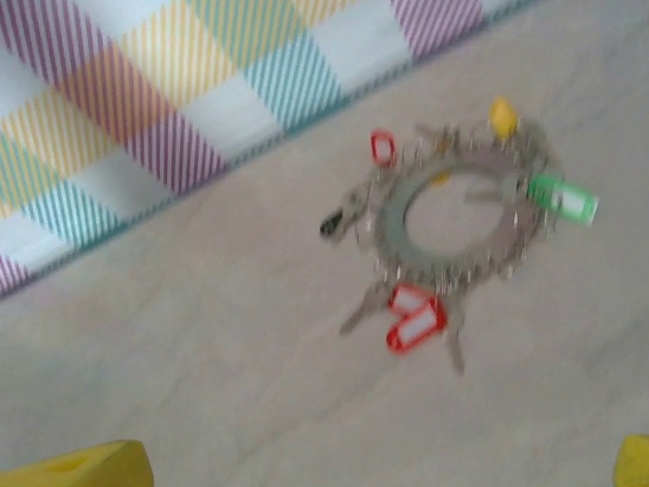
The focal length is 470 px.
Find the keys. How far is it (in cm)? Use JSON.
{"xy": [360, 311], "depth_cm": 37.0}
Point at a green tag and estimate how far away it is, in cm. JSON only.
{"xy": [564, 198], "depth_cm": 32.9}
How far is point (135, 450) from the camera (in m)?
0.090
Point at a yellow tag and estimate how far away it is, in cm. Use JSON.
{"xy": [502, 116], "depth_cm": 38.5}
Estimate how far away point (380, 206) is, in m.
0.418
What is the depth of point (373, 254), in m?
0.394
